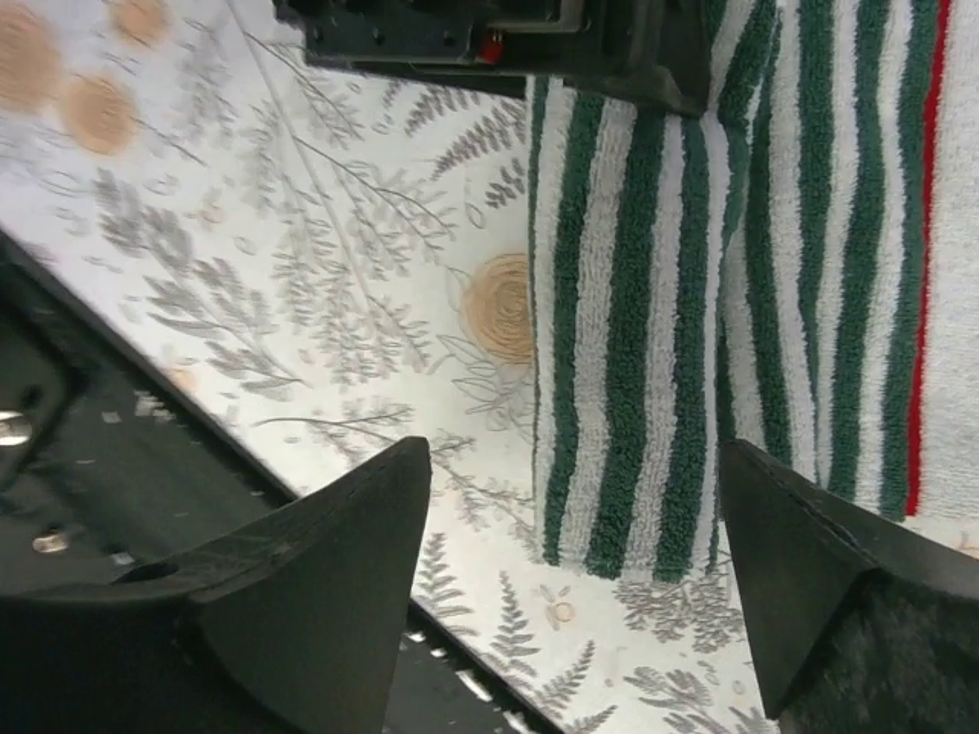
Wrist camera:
Looking down the gripper's axis, the fingertips are behind the striped towel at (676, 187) by 0.068 m.
The sideways correction needed to align the end effector with the striped towel is 0.027 m to the right.
